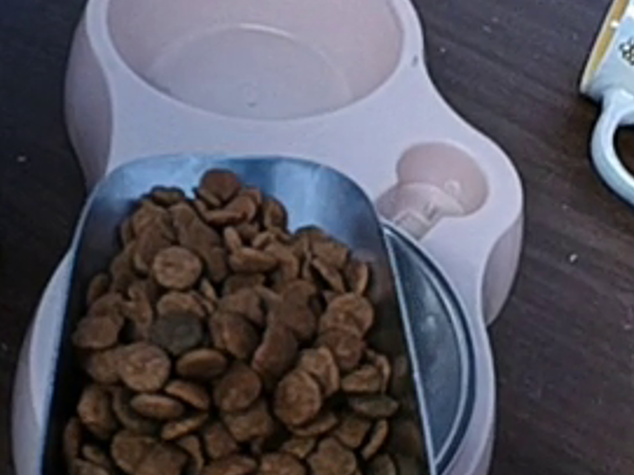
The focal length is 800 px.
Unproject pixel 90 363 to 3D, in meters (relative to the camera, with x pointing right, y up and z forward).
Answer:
(-0.035, -0.019, 0.117)

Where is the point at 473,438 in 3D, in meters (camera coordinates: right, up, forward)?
(0.045, -0.057, 0.219)

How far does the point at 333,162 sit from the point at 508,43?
18.7 centimetres

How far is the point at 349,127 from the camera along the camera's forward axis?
282 mm

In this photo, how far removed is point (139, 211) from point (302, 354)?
0.140 feet

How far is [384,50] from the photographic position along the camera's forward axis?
332mm

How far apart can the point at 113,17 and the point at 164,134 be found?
0.079 metres

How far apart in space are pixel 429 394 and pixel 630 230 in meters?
0.170

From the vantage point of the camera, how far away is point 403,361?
0.410 feet

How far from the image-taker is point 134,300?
0.126 meters

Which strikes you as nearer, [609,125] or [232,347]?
[232,347]

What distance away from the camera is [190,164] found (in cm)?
15.4

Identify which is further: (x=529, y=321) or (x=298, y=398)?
(x=529, y=321)

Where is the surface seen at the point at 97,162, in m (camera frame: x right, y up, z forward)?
(-0.081, 0.028, 0.286)

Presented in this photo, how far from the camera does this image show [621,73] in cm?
34.3

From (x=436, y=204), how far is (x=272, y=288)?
15.0cm

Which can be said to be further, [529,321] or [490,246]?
[529,321]

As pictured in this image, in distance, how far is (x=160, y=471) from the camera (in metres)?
0.108

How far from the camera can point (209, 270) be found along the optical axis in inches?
5.32

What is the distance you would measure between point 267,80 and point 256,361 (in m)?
0.252

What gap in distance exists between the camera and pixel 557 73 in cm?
40.4

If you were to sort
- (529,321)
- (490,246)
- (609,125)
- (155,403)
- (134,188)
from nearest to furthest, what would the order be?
(155,403), (134,188), (490,246), (529,321), (609,125)

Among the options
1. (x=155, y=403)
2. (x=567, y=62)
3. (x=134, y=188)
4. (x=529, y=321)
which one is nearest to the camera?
(x=155, y=403)
